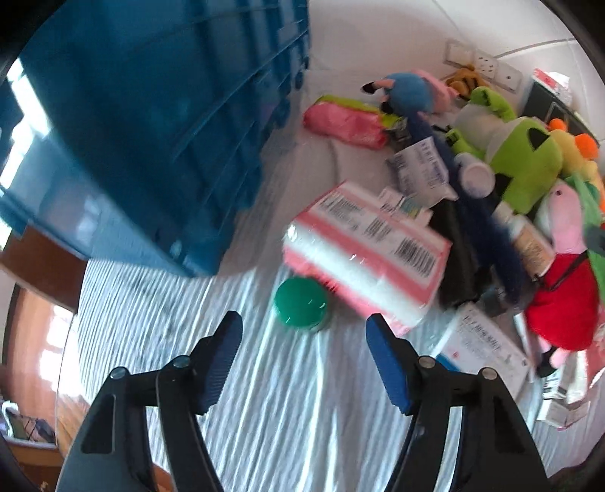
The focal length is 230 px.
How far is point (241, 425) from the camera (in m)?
0.16
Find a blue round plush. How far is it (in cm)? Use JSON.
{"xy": [410, 92], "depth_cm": 29.8}
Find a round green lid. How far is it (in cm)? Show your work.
Position in the image: (301, 308)
Edges: (273, 300), (328, 306)
Size in pixels = √((328 - 273)² + (306 - 300)²) = 55 px
Physical size ≈ 4.0 cm
Depth = focal length × physical size / size in pixels = 230 × 4.0 / 55 = 16.7 cm
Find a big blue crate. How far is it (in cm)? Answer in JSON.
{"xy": [158, 124], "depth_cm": 8.8}
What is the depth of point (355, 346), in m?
0.19
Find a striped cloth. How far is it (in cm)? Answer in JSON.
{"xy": [265, 397], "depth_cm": 17.0}
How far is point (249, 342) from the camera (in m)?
0.20
